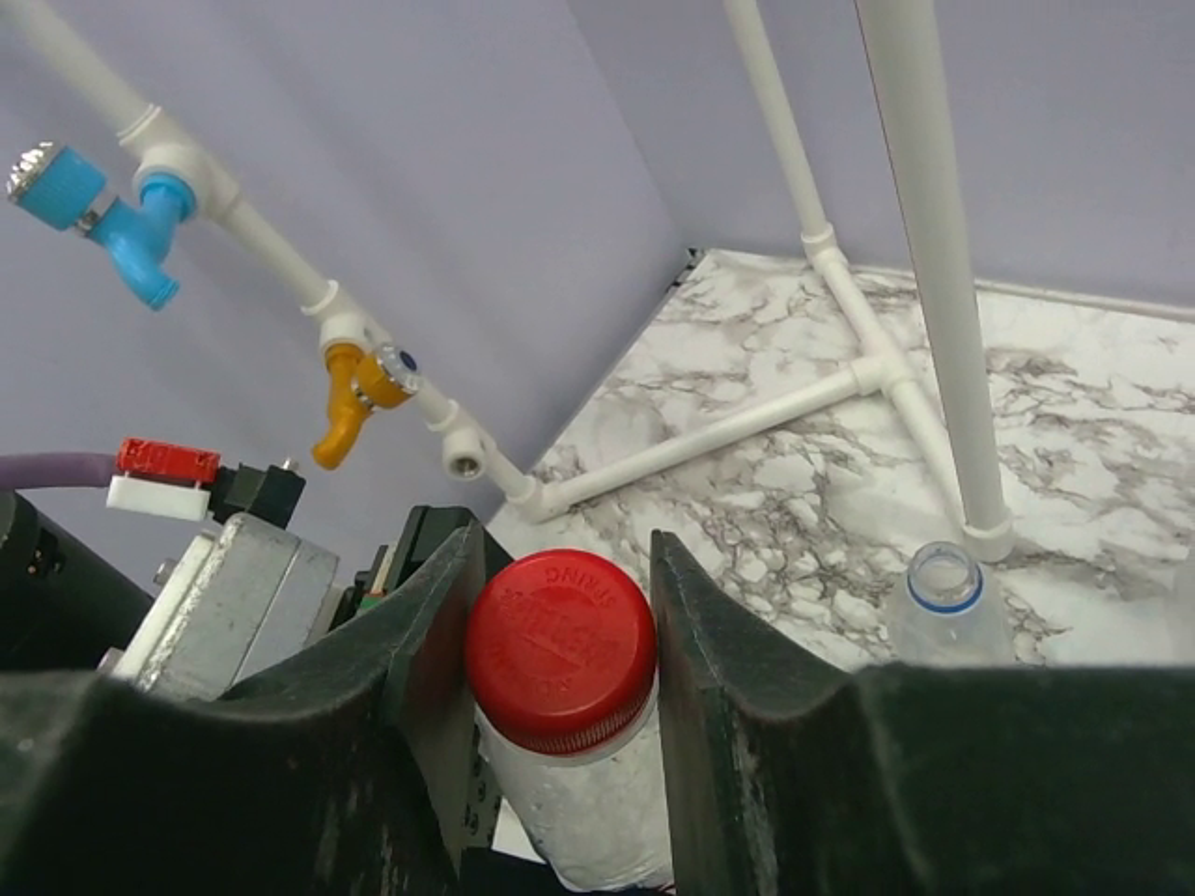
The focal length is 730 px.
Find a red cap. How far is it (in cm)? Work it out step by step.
Pixel: (562, 626)
Endpoints: (544, 551), (578, 752)
Apparent size = √((578 - 544)² + (752 - 551)²) = 204 px
Actual size ≈ 3.2 cm
Depth = focal length × actual size / apparent size = 730 × 3.2 / 204 = 11.5 cm
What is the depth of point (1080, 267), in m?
0.621
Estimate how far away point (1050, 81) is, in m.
0.520
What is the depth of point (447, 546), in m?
0.131
